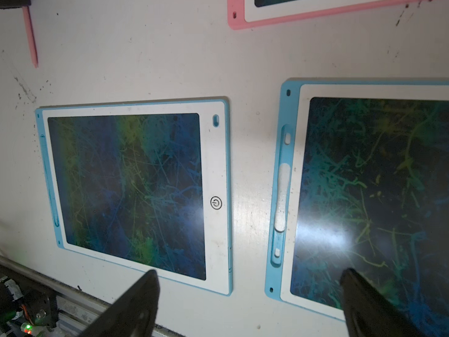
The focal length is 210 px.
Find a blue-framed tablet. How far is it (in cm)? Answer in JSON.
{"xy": [137, 161], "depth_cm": 23.5}
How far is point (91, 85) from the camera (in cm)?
24.4
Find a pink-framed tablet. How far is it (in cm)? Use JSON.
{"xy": [260, 5], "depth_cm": 16.7}
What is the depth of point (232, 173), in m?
0.201
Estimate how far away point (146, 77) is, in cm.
21.7
